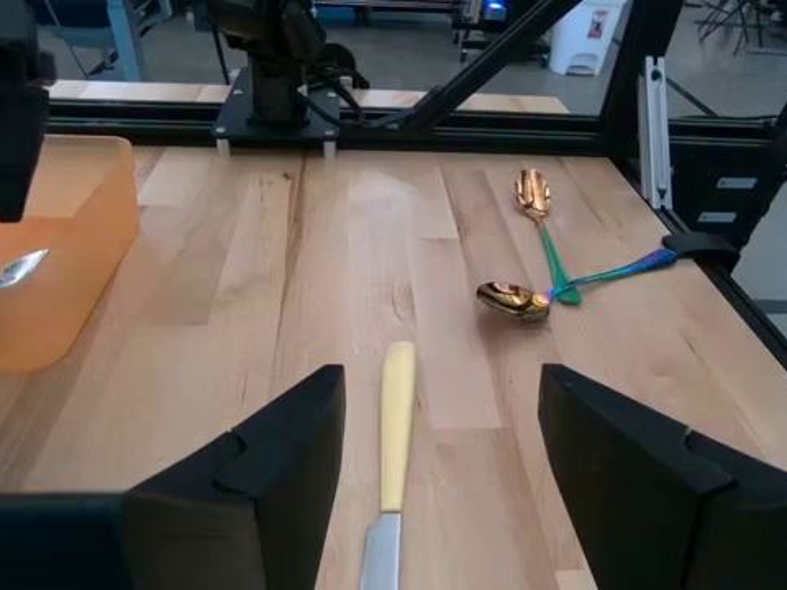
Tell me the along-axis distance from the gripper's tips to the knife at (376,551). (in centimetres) 8.8 centimetres
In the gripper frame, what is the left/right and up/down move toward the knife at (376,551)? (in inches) left by 0.8 inches, down by 5.2 inches
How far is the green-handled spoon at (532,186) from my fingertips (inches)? 16.5 inches
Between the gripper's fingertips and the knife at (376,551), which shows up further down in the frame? the knife at (376,551)
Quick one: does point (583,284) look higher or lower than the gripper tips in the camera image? higher
